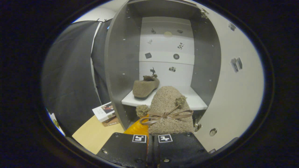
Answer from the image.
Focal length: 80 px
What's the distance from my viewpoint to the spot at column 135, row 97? 0.340 m from the camera.
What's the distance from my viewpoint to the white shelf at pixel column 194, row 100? 0.314 m from the camera.
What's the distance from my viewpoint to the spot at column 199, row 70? 0.351 m from the camera.
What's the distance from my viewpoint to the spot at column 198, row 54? 0.337 m from the camera.
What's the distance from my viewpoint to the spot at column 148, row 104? 0.292 m from the camera.
